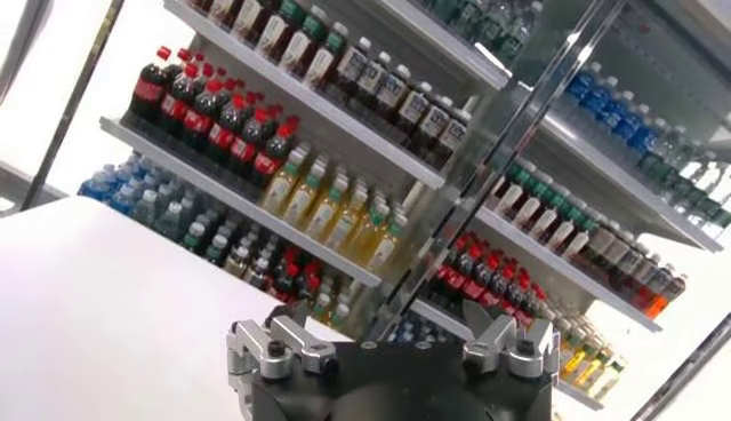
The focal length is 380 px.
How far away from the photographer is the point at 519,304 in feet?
4.099

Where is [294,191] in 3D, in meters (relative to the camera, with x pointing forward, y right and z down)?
(1.094, -0.207, -0.073)

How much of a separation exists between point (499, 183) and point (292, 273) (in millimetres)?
690

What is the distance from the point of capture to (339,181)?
1099mm

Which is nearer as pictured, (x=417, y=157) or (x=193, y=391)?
(x=193, y=391)

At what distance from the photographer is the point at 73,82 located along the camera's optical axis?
1.547 metres

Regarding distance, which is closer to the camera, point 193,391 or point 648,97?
point 193,391

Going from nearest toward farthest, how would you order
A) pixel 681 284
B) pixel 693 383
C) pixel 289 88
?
pixel 289 88 → pixel 681 284 → pixel 693 383

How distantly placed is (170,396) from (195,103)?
84.9cm

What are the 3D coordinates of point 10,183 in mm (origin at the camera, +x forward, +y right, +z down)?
(1631, -1548, -144)

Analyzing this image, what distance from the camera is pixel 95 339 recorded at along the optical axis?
35.3 cm

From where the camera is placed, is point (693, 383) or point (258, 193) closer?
point (258, 193)

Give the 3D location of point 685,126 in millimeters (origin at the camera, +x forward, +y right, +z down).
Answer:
(1394, 1196, -337)

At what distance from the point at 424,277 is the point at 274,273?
1.475 ft

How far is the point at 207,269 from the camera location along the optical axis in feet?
1.812

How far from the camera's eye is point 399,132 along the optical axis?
110.5 centimetres

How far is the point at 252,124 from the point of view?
104.0cm

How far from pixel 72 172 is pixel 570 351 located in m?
2.038

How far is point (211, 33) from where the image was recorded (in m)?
0.966

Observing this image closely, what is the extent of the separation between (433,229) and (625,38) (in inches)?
38.00

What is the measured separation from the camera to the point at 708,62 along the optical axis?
1.188 metres

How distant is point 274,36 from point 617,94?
104.7cm

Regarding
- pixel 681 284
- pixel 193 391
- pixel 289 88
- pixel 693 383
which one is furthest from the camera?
pixel 693 383
